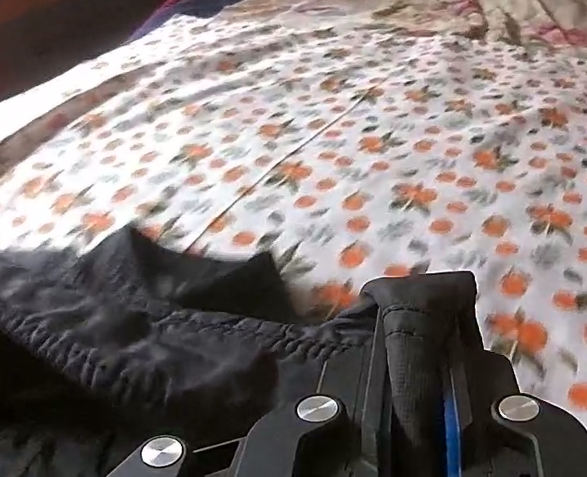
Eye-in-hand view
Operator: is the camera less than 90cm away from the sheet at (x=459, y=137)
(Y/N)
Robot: Y
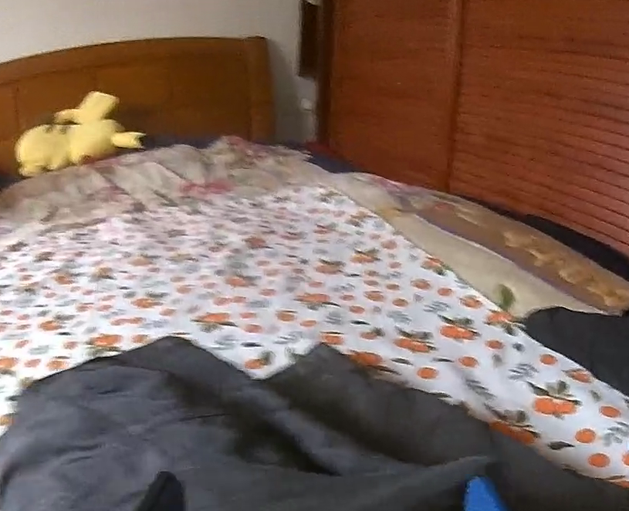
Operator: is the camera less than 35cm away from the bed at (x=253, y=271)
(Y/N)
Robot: N
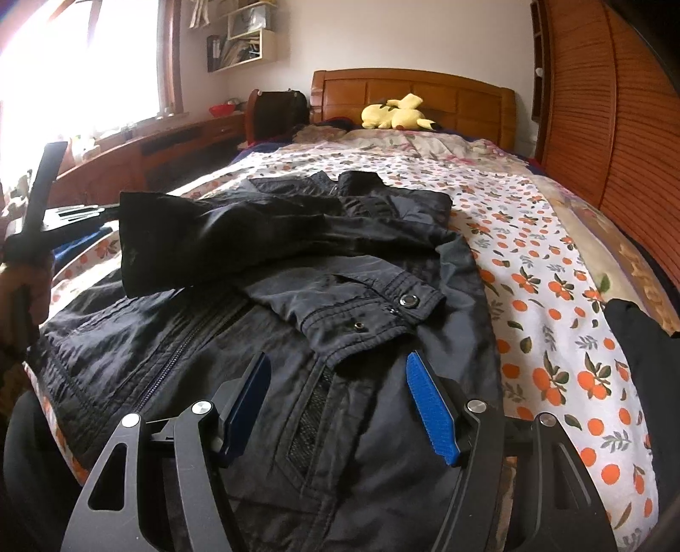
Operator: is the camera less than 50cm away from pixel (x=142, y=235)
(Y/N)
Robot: Y
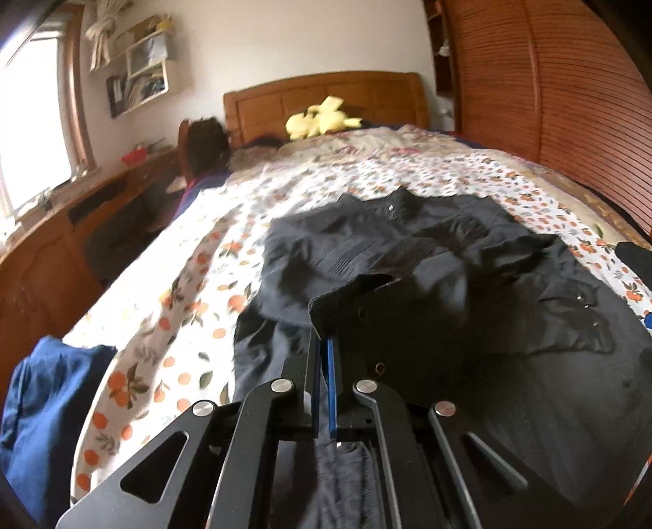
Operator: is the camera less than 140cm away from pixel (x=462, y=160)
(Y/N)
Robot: Y
